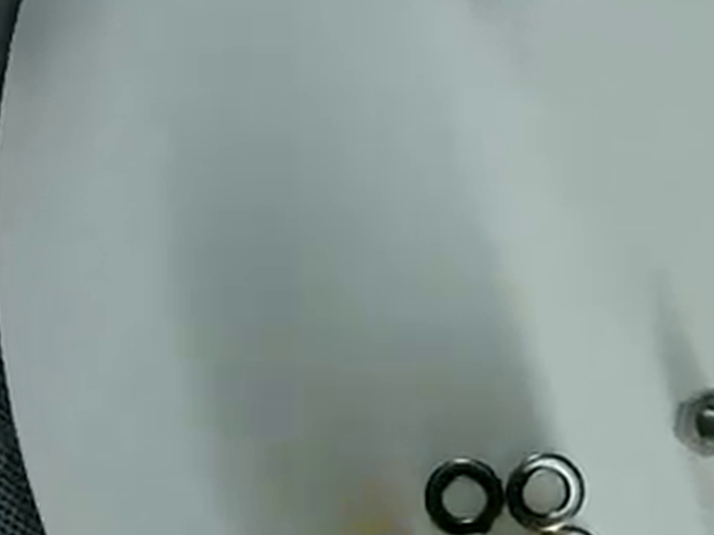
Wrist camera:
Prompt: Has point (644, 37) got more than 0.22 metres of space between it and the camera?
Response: No.

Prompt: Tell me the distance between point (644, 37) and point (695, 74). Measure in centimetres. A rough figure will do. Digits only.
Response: 2

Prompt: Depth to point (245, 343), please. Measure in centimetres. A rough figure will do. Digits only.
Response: 14

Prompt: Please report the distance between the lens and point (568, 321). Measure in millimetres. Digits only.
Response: 121

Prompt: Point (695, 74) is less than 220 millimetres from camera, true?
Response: Yes.

